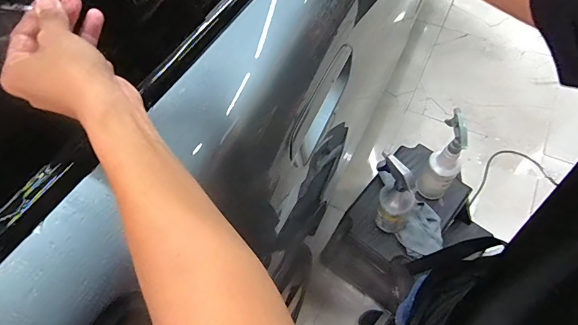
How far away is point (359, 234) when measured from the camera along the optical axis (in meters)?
1.11

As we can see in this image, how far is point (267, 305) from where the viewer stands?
0.745 ft

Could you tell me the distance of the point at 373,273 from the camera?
3.891 ft

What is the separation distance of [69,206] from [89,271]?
63mm

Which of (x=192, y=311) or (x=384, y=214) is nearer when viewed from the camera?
(x=192, y=311)

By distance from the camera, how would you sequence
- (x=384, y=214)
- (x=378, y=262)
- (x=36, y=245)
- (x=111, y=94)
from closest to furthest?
1. (x=111, y=94)
2. (x=36, y=245)
3. (x=384, y=214)
4. (x=378, y=262)

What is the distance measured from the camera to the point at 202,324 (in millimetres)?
200

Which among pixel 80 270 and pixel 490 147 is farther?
pixel 490 147

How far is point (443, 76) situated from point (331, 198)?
3.133 ft

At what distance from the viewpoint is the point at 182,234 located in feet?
0.74

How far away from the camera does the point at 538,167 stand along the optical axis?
162.5 centimetres

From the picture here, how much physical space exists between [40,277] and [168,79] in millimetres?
278

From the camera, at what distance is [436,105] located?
182.7 centimetres

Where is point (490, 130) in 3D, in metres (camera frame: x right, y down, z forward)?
(0.956, -0.153, 1.777)

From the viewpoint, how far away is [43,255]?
33.3 cm

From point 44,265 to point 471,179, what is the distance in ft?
5.43

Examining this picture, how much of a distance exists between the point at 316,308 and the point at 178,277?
134.2 centimetres

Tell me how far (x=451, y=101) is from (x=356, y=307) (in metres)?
1.17

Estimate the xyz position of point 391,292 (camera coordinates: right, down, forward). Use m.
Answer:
(0.323, 0.409, 1.183)

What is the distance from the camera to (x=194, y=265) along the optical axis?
0.21 metres

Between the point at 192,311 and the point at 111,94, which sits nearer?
the point at 192,311

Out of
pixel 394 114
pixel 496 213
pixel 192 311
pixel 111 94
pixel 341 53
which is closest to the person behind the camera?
pixel 192 311

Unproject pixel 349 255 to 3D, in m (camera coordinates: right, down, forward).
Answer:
(0.195, 0.301, 1.211)
